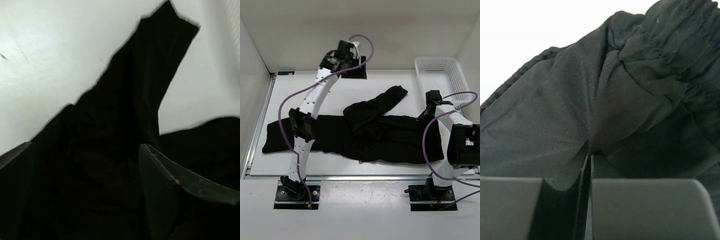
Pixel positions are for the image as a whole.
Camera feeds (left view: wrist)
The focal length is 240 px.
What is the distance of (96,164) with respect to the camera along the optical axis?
14.29 inches

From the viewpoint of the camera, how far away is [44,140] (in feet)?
1.108

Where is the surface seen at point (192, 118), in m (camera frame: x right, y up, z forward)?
(0.134, 0.002, 0.459)

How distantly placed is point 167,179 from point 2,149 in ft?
1.024

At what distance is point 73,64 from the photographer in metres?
0.368

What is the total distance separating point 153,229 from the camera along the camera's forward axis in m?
0.116

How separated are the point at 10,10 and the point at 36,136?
7.43 inches

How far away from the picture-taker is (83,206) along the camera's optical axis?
35.7 centimetres

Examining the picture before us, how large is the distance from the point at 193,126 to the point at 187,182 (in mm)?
391

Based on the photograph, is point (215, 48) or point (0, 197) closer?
point (0, 197)

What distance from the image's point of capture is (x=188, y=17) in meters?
0.438

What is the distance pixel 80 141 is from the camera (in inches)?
14.03

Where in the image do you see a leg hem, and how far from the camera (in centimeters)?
(170,18), 40.9 centimeters

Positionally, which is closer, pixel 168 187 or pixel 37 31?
pixel 168 187

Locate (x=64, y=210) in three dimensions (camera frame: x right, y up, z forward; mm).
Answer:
(-84, -136, 345)

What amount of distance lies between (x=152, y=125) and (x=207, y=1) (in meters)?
0.255

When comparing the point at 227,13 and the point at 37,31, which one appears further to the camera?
the point at 227,13

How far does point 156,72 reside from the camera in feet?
1.330
